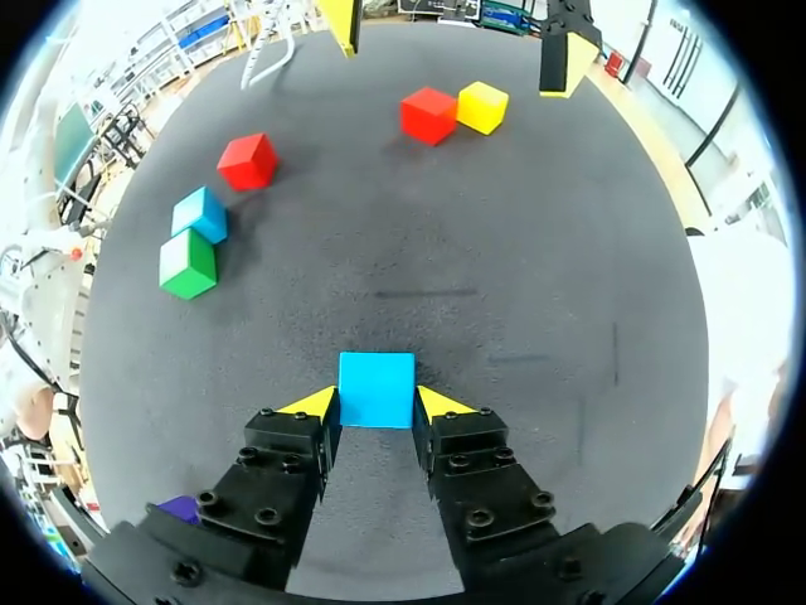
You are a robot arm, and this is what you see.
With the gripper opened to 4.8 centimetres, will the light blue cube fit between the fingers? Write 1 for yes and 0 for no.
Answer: 1
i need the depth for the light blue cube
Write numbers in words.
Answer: nine centimetres
